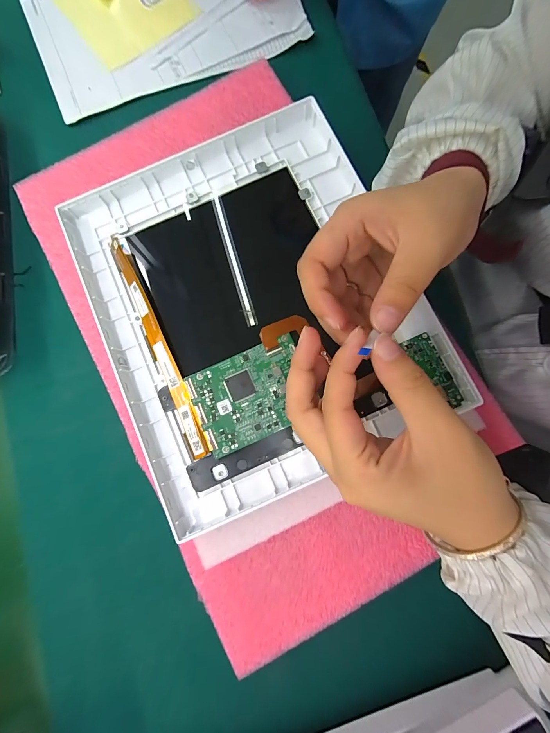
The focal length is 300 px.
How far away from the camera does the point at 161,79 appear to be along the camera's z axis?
0.34 m

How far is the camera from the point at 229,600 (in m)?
0.24

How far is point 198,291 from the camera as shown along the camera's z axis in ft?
3.86

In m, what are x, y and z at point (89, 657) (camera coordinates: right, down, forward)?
(-0.156, 0.245, 0.256)

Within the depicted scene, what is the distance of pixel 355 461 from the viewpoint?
5.52 inches

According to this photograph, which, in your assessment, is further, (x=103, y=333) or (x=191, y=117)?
(x=191, y=117)

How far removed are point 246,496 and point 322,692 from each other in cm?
17.9

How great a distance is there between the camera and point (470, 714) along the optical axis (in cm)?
20.8

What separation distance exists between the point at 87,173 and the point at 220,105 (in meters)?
0.15

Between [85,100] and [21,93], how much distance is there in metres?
0.08

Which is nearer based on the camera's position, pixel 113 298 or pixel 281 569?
pixel 281 569

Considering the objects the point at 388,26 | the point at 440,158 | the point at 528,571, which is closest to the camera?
the point at 528,571

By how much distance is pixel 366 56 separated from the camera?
0.58m

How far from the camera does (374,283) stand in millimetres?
204

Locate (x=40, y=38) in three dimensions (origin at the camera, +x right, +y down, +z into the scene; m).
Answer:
(-0.276, -0.386, 0.358)

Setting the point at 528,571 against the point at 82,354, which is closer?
the point at 528,571

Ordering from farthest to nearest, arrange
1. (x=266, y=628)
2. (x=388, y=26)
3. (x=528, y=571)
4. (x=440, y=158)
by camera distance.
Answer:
(x=388, y=26) > (x=266, y=628) > (x=440, y=158) > (x=528, y=571)

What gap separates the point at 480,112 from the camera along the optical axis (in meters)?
0.19

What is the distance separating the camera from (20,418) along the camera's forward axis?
28.6cm

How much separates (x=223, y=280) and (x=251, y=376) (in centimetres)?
103.8

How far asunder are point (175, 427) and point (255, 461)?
72 mm

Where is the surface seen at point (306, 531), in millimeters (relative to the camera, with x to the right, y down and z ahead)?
(26, 135, 249)

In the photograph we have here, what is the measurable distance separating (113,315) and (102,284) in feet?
0.10
